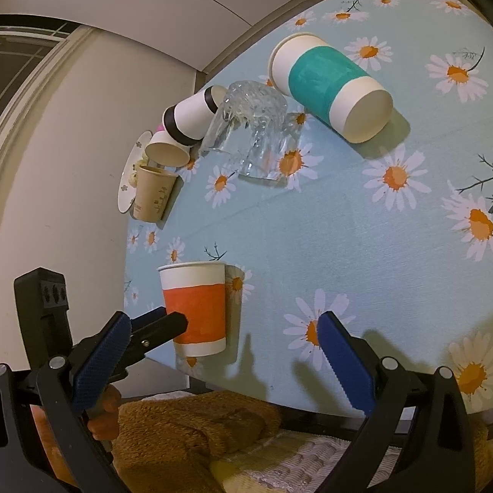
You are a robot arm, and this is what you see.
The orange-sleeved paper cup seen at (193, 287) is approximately 2.3 in in width.
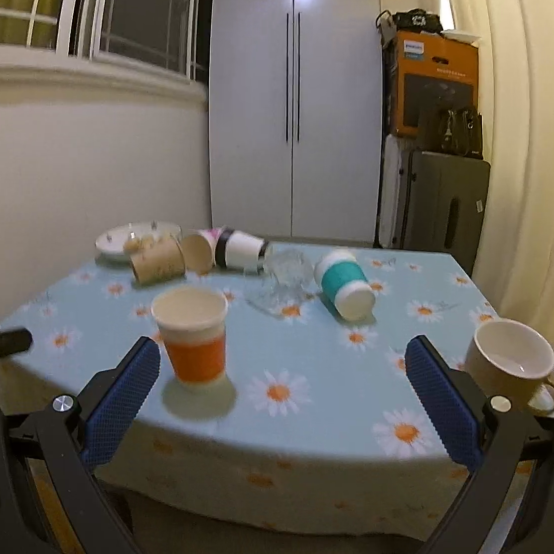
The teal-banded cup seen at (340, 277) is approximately 2.5 in in width.
